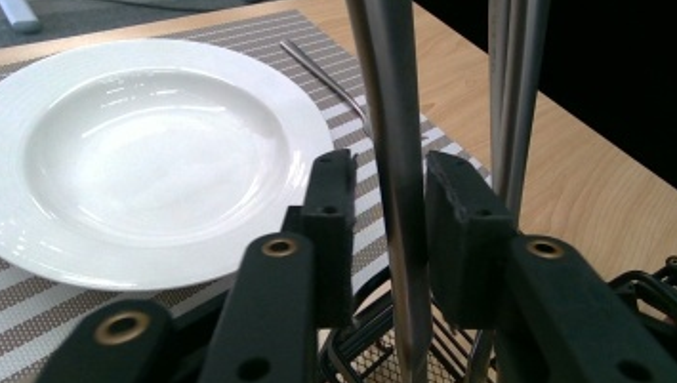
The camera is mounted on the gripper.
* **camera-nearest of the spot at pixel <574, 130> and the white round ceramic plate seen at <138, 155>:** the white round ceramic plate seen at <138, 155>
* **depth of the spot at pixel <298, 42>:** 17 in
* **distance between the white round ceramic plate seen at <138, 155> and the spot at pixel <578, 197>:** 14 in
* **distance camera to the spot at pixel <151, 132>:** 12 in
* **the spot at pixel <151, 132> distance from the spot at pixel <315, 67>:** 7 in
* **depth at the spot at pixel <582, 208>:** 14 in
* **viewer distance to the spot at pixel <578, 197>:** 14 in
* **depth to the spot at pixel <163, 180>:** 11 in
